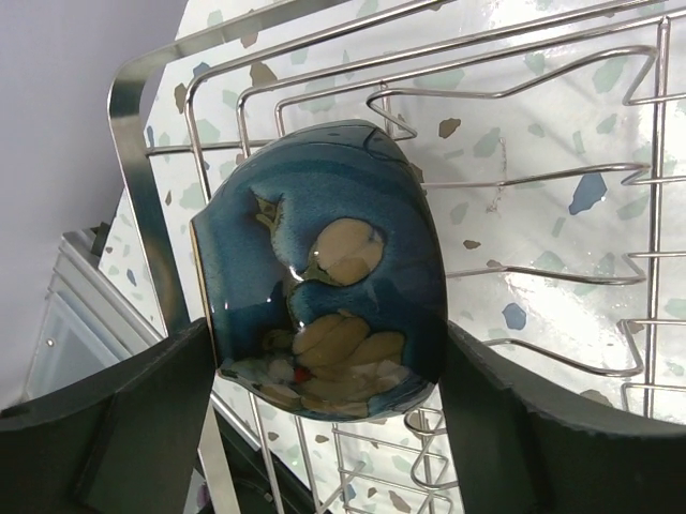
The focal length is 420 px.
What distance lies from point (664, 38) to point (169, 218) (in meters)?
0.312

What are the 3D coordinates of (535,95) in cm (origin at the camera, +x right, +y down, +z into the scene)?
(8.6, -7.6, 19.2)

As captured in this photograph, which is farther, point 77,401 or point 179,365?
point 179,365

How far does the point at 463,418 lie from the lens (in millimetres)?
109

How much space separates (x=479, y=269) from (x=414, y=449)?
0.450 feet

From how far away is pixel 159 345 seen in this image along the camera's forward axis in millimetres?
114

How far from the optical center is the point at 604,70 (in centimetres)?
17.8

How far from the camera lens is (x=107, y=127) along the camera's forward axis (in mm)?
324

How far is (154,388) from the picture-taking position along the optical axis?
9.5cm

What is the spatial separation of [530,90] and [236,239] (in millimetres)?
156

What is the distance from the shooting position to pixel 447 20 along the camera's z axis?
0.652ft

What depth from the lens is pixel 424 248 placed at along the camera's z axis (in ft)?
0.394

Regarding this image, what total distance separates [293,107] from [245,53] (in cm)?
4.5

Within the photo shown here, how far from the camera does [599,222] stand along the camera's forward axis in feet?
0.640

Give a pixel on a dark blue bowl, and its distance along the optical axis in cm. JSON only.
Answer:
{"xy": [323, 278], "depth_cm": 11.3}

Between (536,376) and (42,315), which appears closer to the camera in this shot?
(536,376)

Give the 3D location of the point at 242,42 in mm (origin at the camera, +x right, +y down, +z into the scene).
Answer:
(-65, -132, 250)

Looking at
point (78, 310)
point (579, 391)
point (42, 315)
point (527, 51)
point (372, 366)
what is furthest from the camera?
point (42, 315)
